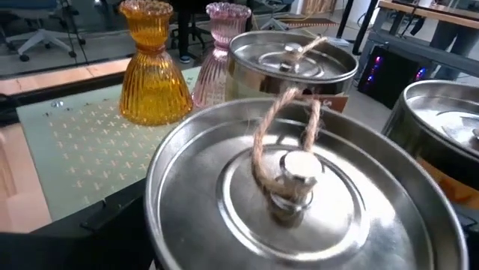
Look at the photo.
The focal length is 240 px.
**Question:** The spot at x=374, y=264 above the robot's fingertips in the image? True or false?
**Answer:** False.

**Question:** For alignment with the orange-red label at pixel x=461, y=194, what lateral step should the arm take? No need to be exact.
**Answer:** 7cm to the right, more or less.

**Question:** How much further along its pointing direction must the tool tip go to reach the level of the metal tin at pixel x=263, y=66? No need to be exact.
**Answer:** That'd be 3cm.

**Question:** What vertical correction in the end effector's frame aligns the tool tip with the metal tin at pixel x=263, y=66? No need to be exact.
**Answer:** It's 5cm up.

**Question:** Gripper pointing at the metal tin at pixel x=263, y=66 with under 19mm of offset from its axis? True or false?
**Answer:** False

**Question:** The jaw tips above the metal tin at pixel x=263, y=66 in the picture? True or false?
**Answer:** False.

